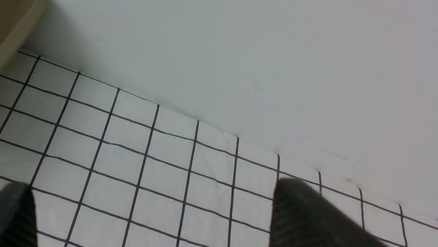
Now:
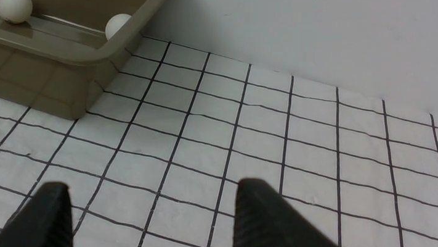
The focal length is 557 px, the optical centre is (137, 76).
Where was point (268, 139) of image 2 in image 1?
[120, 189]
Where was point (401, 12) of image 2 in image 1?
[263, 67]
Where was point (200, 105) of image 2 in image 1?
[58, 144]
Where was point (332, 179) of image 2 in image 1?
[173, 237]
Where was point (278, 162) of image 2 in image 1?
[125, 217]
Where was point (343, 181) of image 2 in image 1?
[182, 240]
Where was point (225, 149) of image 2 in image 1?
[74, 203]
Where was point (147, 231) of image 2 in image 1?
out of view
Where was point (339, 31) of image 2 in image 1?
[205, 74]
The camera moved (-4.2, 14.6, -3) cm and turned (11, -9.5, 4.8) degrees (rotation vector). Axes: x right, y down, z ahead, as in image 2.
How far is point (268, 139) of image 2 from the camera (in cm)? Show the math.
Match in image 1: (120, 189)
Lens distortion: small
With the camera's turn undone = (120, 189) rotated by (-11, 9.5, -4.8) degrees = (230, 305)
Parallax in y = 305 − 139 = 166 px
Pixels from centre = 305 − 76 = 229 px
Depth = (focal length × move down − pixels from centre × move ahead) ÷ parallax = (557 × 14.6 − 229 × (-3)) ÷ 166 = (8132.2 − (-687)) ÷ 166 = 8819.2 ÷ 166 = 53.1 cm
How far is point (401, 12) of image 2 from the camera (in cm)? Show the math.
Match in image 1: (263, 67)
Lens distortion: small
With the camera's turn undone = (263, 67) rotated by (-11, 9.5, -4.8) degrees = (371, 162)
Parallax in y = 162 − 12 = 150 px
Pixels from centre = 162 − 76 = 86 px
Depth = (focal length × move down − pixels from centre × move ahead) ÷ parallax = (557 × 14.6 − 86 × (-3)) ÷ 150 = (8132.2 − (-258)) ÷ 150 = 8390.2 ÷ 150 = 55.9 cm
